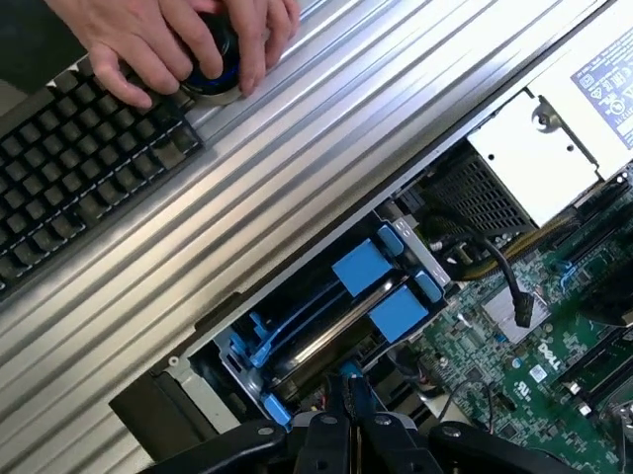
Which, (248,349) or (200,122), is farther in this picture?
(200,122)

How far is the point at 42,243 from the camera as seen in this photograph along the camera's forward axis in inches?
12.89

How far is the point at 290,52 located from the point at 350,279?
269 millimetres

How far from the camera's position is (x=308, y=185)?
1.226 ft

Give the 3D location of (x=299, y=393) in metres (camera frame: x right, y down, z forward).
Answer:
(-0.009, 0.082, 0.210)

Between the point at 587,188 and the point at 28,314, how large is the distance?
45.4 cm

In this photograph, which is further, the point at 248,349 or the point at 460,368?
the point at 460,368

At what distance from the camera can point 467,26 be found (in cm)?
38.5

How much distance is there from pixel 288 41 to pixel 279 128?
87 millimetres

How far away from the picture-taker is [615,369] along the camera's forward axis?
0.32 metres

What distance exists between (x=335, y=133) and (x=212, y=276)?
181mm

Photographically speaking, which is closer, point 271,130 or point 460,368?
point 460,368

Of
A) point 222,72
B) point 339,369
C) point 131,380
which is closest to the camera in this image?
point 339,369

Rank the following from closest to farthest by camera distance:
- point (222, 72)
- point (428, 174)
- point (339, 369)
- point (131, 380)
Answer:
point (339, 369)
point (428, 174)
point (222, 72)
point (131, 380)

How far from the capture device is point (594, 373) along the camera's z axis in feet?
1.07

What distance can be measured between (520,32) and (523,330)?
0.29 meters

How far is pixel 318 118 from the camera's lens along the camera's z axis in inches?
14.83

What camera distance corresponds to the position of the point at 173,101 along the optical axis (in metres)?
0.37

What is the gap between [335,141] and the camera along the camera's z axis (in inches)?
14.81

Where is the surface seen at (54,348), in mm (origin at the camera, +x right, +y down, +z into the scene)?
(-244, 100, 361)

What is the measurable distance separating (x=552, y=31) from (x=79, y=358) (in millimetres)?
561

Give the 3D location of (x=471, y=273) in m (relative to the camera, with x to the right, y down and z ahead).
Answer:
(0.111, 0.023, 0.277)

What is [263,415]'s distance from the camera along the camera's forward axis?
0.21 meters
